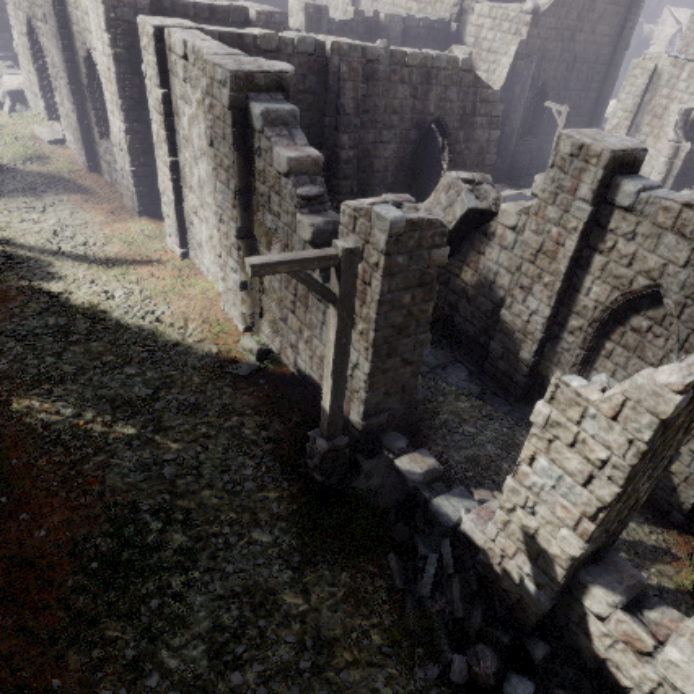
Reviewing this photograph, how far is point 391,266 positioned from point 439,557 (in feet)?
15.6

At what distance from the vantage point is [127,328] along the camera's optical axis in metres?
13.7

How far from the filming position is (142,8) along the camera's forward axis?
681 inches

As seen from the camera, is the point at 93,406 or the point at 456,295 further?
the point at 456,295

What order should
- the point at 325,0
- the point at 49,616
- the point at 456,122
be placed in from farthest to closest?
the point at 325,0, the point at 456,122, the point at 49,616

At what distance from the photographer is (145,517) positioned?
8.89 m

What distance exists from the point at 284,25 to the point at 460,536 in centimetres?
1860

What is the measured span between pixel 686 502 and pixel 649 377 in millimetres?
6778

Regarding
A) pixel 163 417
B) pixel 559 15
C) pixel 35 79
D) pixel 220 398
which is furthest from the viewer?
pixel 559 15

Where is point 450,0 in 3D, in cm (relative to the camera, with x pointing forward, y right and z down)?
(3060, 588, -1869)

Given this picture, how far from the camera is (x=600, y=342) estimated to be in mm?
11321

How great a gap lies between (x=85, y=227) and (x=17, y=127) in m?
11.2

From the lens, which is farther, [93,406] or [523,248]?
[523,248]

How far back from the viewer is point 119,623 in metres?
7.30

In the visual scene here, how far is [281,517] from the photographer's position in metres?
9.15

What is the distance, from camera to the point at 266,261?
22.6ft

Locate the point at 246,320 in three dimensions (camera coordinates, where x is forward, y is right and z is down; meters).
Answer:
(14.04, -2.52, -0.60)

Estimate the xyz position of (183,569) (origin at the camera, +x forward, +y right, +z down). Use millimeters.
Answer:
(8048, -2516, 3489)

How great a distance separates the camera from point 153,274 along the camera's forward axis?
1630 cm

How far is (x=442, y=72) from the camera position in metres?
19.3

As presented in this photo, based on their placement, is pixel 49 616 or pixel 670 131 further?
pixel 670 131

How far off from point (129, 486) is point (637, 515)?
997 centimetres

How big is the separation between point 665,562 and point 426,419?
5693 mm
